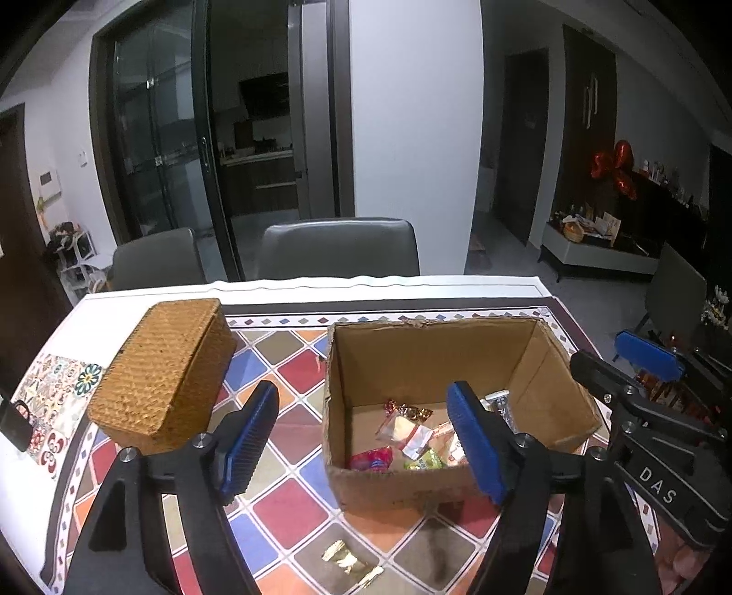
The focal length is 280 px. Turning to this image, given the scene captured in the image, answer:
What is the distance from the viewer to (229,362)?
42.6 centimetres

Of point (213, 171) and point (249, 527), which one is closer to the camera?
point (249, 527)

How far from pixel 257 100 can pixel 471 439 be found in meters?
3.72

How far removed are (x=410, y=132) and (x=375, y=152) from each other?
182 millimetres

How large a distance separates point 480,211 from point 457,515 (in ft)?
11.78

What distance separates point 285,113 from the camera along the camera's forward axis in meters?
2.63

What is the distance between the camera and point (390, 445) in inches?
11.96

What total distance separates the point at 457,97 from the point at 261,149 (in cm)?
276.0

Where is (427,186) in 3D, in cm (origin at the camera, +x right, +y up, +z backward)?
(30.3, 58.2, -119.6)

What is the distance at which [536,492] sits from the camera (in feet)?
0.18

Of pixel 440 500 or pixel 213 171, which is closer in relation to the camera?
pixel 440 500

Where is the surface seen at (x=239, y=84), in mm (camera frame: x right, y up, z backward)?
(-1445, 2647, -2255)

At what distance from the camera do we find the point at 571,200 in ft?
5.96

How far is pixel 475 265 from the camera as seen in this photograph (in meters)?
1.68

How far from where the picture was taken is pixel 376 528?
0.766 feet

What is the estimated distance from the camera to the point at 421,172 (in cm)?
115.6

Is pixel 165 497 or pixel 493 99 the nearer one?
pixel 165 497
